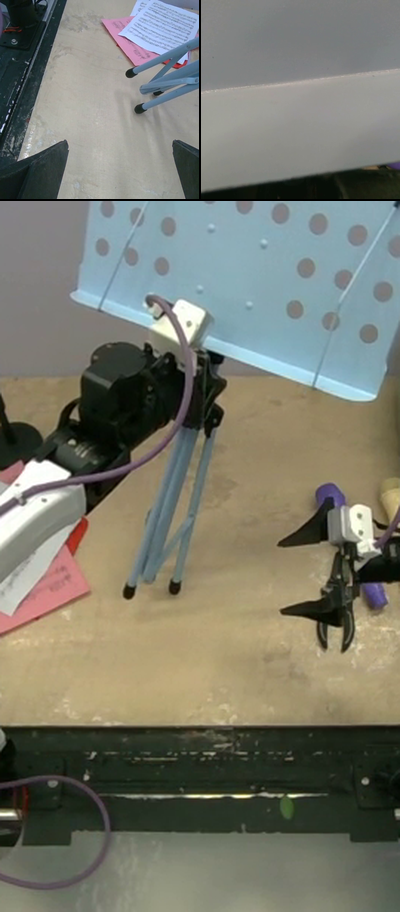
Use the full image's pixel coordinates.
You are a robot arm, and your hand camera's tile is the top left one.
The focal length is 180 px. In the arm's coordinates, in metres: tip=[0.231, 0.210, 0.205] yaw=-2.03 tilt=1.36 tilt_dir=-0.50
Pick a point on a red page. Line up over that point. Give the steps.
Red page: at (123, 38)
Where the gripper would land: (99, 189)
Gap right in the picture ≈ 0.043 m
Gap up in the picture ≈ 0.407 m
Picture right, in the arm's axes = (cos(yaw), sin(yaw)) = (cos(-2.03), sin(-2.03)) = (-0.443, -0.896)
Picture up, in the arm's axes = (-sin(yaw), cos(yaw)) = (0.896, -0.443)
Move = gap right * picture right + gap up * picture up = 0.043 * (-0.443, -0.896) + 0.407 * (0.896, -0.443) = (0.346, -0.219) m
New position = tip + move = (0.231, 0.210) + (0.346, -0.219) = (0.577, -0.009) m
Distance to move = sqrt(0.346^2 + (-0.219)^2) = 0.409 m
Lined up before the move (within 0.02 m)? 0.409 >= 0.02, so no
